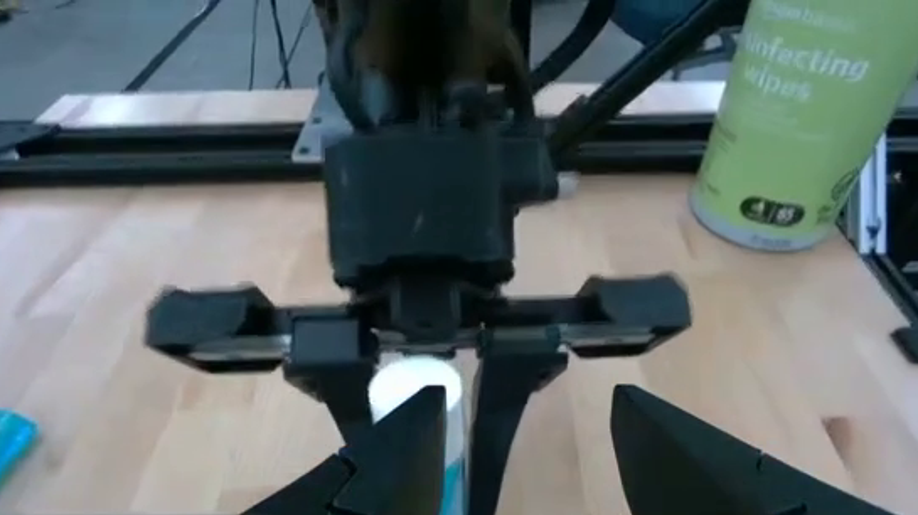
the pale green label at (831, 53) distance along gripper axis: 0.247 metres
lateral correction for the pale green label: right
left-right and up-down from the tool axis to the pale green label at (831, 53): right: 0.193 metres and up: 0.088 metres
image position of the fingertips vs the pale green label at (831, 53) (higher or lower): lower
